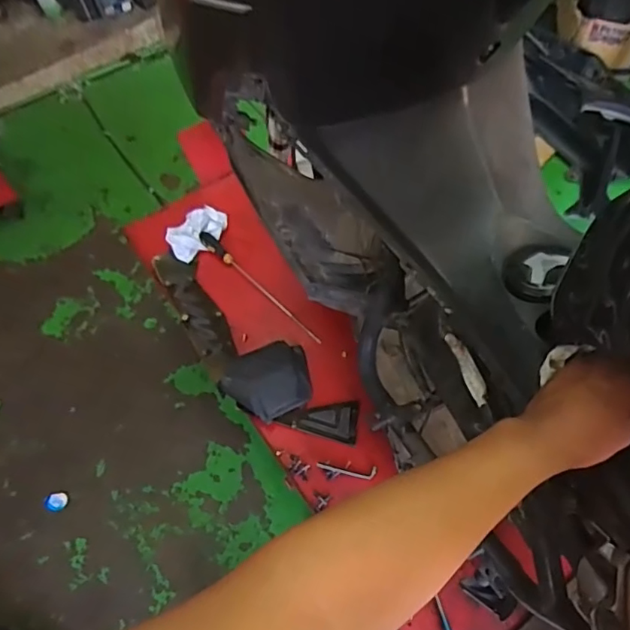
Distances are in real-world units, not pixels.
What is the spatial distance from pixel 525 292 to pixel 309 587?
0.43m

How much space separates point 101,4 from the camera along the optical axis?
97.80 inches

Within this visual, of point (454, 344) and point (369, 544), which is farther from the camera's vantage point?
point (454, 344)

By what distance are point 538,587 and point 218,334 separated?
86.8 centimetres

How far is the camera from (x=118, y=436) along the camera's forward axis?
1628 mm

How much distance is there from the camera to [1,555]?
1443 mm

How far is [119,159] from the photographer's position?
216.6cm

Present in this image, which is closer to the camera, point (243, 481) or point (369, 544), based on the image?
point (369, 544)

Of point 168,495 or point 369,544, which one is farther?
point 168,495

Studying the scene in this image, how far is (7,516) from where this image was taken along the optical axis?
1.49m

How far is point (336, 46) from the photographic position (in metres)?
0.51

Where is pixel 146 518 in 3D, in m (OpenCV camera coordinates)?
(-0.449, 0.560, 1.442)

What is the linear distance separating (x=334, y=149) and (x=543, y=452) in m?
0.41

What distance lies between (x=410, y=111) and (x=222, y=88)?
0.21 meters

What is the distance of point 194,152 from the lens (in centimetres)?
148.2

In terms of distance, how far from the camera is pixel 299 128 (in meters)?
0.66

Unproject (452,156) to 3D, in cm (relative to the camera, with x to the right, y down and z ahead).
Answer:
(16.0, -16.9, 63.7)

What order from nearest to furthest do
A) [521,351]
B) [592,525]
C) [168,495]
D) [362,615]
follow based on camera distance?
[362,615] < [592,525] < [521,351] < [168,495]

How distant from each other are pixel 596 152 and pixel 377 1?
5.884 ft

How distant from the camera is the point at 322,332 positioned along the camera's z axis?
1223 millimetres

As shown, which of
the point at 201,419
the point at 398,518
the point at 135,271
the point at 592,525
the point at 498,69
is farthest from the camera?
the point at 135,271

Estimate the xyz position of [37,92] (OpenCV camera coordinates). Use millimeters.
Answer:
(-1021, -790, 2434)

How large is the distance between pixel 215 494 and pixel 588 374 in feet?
4.13
